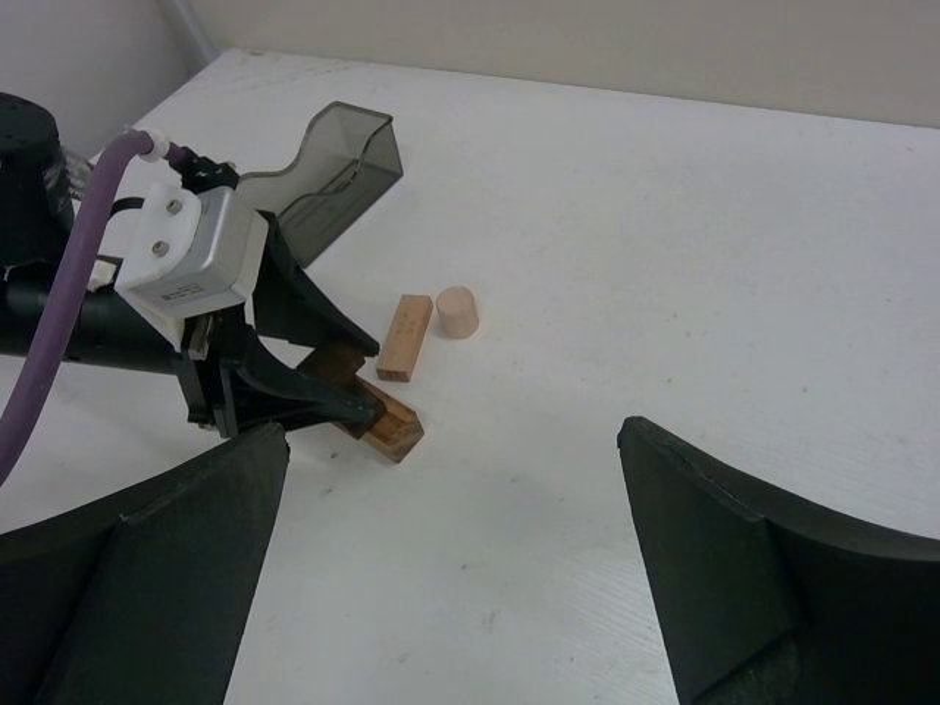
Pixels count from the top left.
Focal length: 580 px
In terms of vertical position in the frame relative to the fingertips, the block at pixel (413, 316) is further up.
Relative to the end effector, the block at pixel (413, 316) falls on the left.
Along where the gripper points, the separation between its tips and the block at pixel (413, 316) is 9.3 in.
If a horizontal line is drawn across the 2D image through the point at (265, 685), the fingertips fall above it.
